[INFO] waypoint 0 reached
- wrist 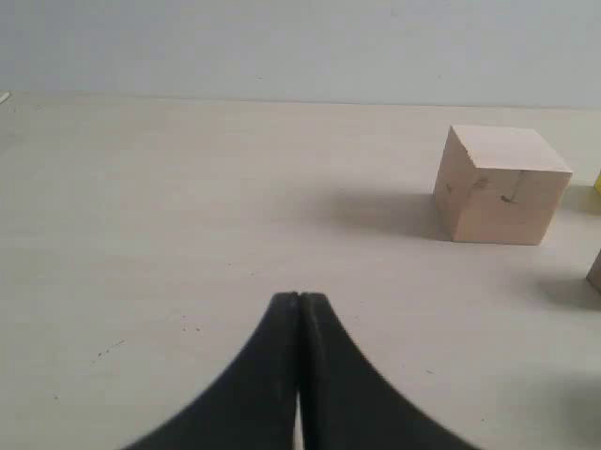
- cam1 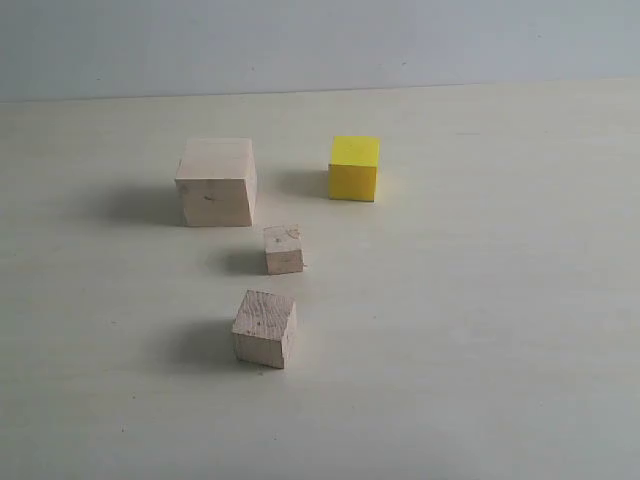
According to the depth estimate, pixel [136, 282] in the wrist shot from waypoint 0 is 14.5in from the camera.
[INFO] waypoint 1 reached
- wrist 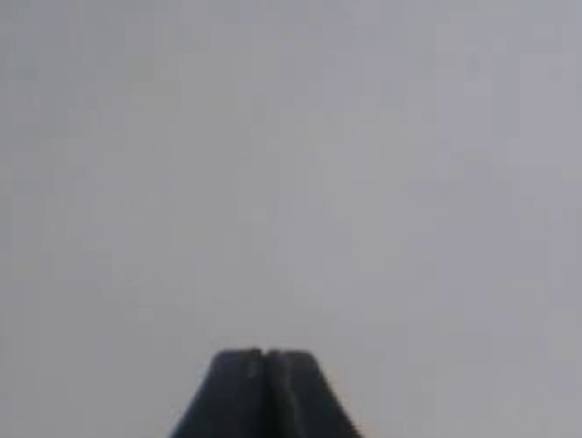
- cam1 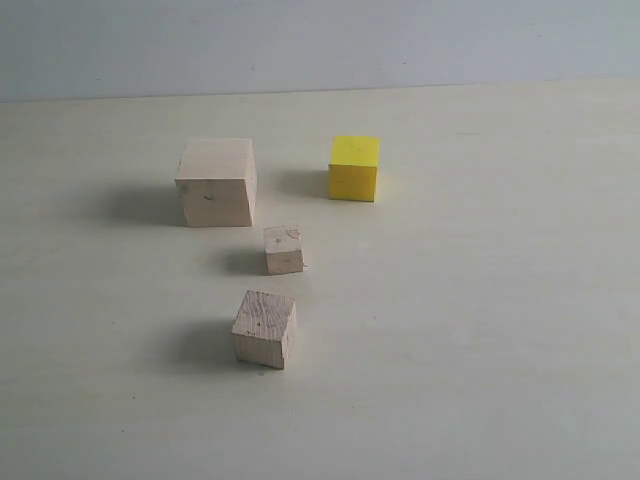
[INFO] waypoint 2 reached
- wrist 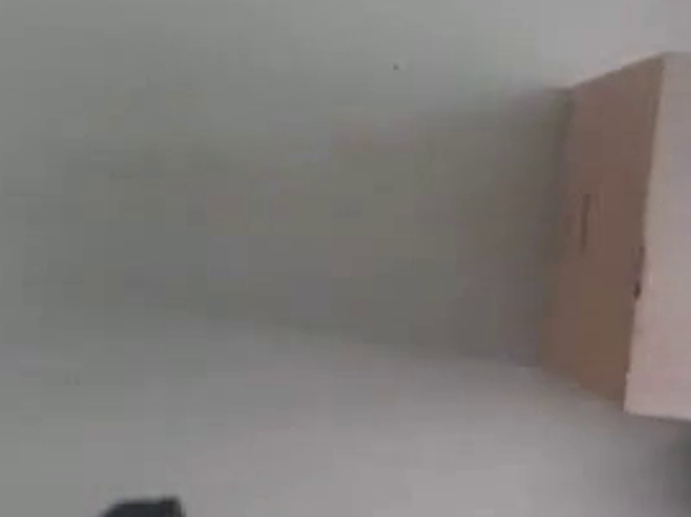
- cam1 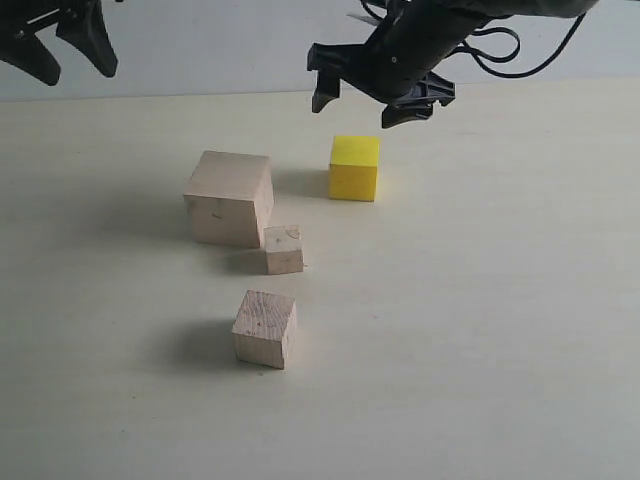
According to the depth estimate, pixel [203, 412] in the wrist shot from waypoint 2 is 13.4in from the camera.
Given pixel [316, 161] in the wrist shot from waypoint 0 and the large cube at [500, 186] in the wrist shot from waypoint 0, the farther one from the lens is pixel [316, 161] in the wrist shot from waypoint 0.
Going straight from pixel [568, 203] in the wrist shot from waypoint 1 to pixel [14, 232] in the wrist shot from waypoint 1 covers 16.4in.
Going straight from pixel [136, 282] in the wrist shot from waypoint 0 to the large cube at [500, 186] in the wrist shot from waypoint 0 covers 12.0in.
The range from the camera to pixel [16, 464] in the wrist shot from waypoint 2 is 13.3in.
